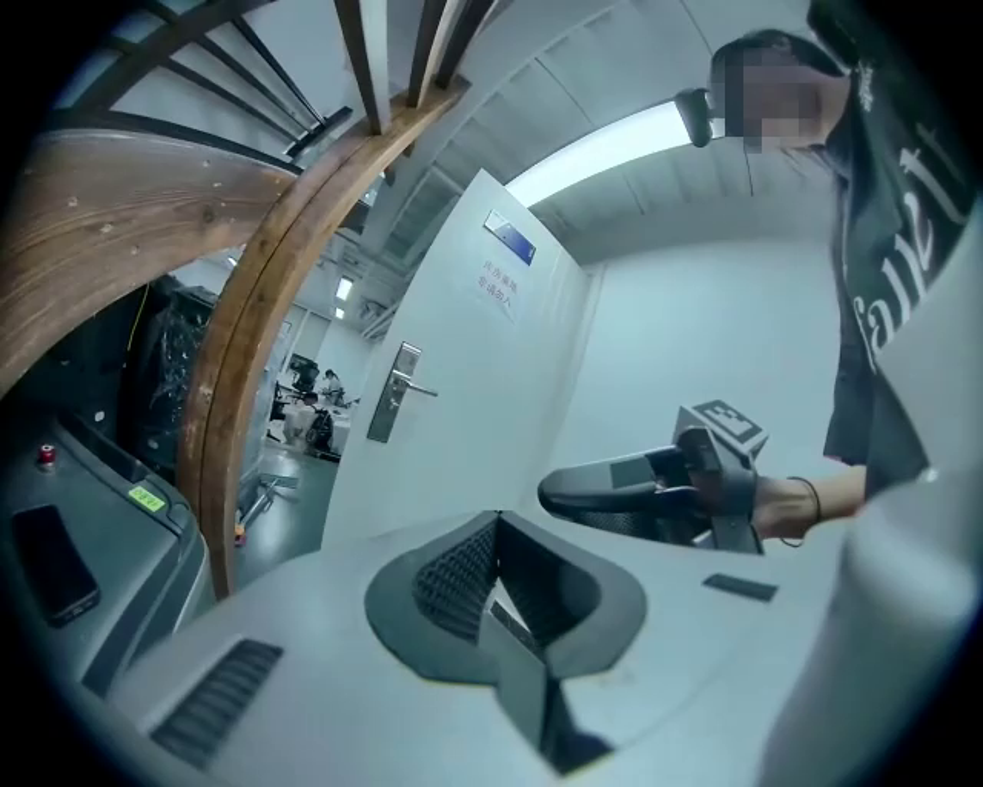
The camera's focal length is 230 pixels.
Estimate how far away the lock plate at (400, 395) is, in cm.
78.2
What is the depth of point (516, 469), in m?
1.130
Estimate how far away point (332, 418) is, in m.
2.880
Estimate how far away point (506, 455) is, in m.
1.077
